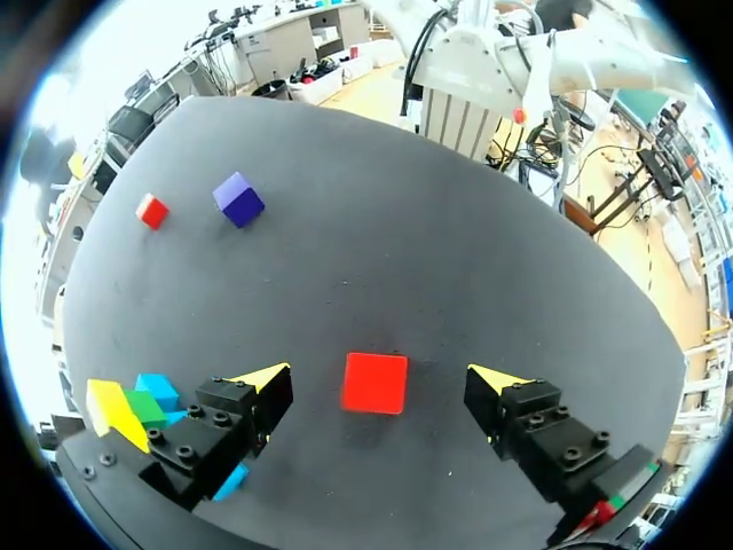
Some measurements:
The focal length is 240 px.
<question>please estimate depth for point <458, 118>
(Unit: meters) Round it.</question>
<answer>0.40 m</answer>
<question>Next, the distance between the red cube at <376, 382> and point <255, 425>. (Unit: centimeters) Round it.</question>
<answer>6 cm</answer>
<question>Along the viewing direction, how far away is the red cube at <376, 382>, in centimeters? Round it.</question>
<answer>11 cm</answer>
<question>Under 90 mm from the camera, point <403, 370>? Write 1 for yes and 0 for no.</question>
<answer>0</answer>
